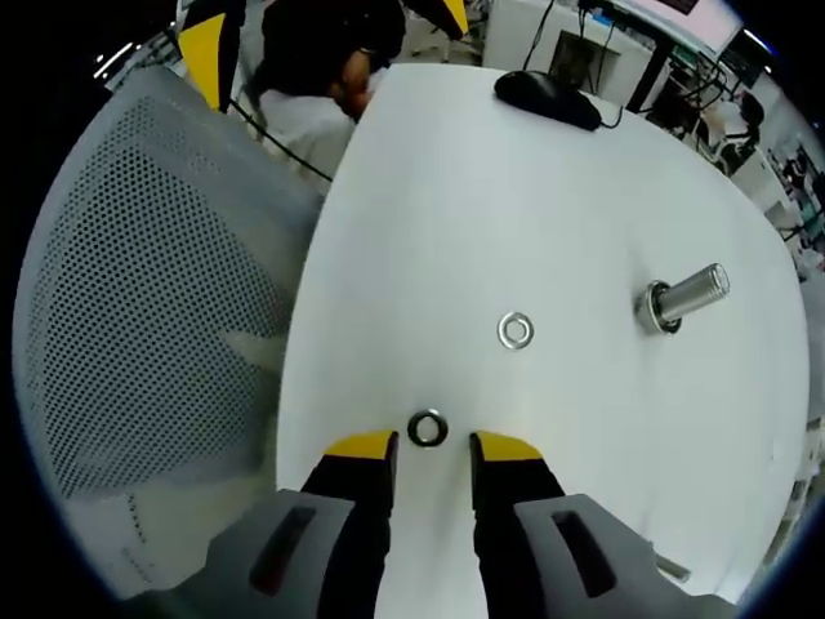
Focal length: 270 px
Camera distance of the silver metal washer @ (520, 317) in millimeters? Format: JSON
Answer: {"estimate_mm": 137}
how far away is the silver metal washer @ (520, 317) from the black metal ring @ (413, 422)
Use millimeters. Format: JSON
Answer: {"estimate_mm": 75}
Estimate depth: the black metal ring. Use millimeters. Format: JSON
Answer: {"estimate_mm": 123}
